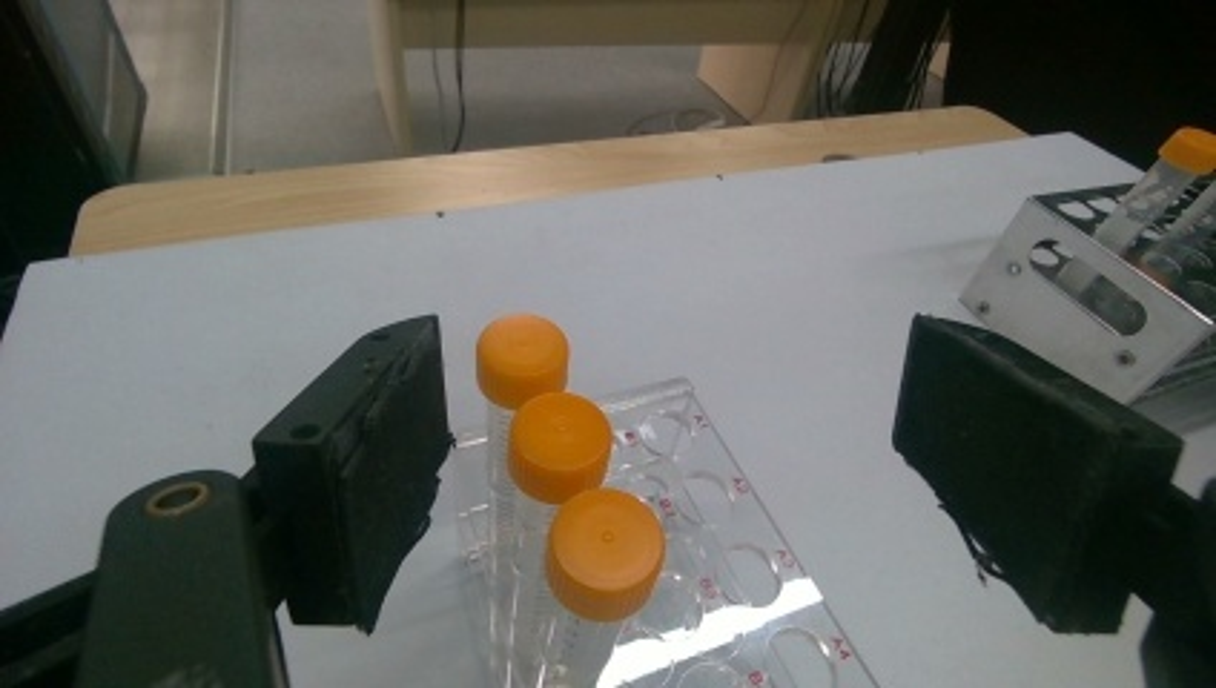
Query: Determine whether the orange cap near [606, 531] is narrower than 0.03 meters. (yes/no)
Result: yes
